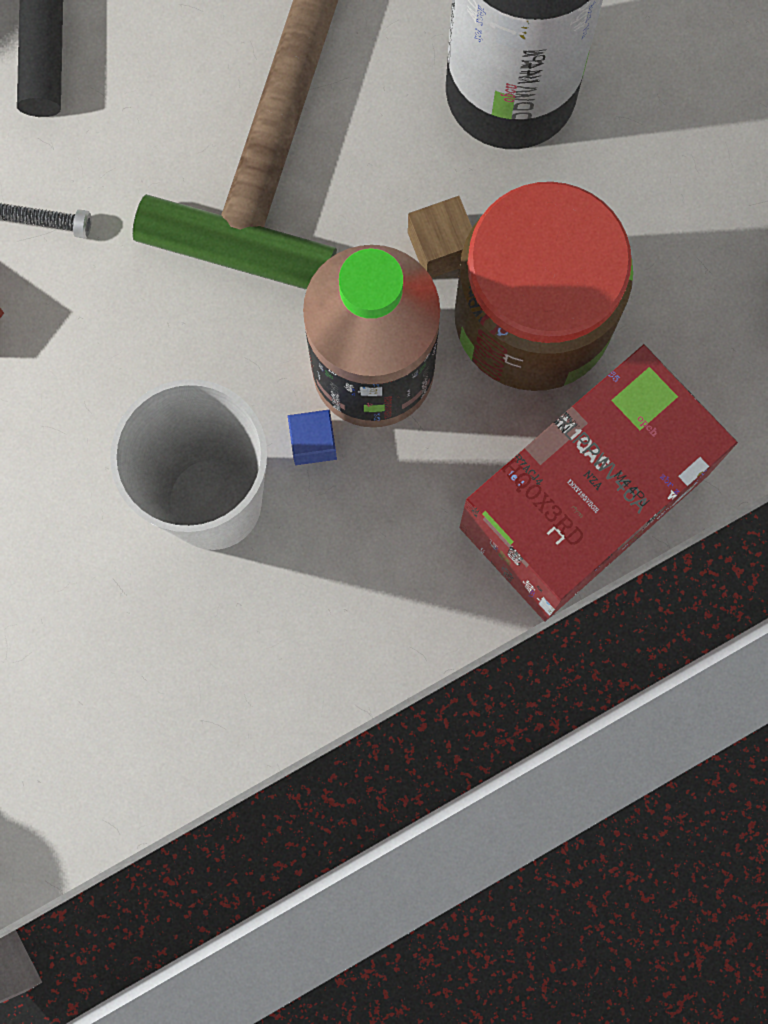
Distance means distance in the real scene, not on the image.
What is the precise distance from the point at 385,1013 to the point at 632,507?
3.335 feet

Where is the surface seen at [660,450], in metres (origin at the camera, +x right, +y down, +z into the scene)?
(0.138, -0.031, 0.807)

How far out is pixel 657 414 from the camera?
81.0cm

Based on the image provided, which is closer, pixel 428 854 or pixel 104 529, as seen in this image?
pixel 428 854

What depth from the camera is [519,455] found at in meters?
0.806

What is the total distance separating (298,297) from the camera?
906 millimetres

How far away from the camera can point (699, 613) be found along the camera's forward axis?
1.747 m

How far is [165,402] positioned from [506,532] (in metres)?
0.179

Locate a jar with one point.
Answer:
(542,285)

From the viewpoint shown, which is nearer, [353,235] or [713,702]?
[713,702]

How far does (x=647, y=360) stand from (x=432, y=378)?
12.6 centimetres

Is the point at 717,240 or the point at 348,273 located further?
the point at 717,240

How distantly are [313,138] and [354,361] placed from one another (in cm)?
19.9

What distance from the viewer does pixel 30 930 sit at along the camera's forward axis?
1.684 meters

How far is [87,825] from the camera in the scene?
849mm

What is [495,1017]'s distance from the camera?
5.467 ft

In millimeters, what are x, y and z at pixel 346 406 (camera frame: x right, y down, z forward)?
(-20, -56, 859)

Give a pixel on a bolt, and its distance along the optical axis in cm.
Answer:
(49, 218), 90.3 cm

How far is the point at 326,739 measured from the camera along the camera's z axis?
0.858 m
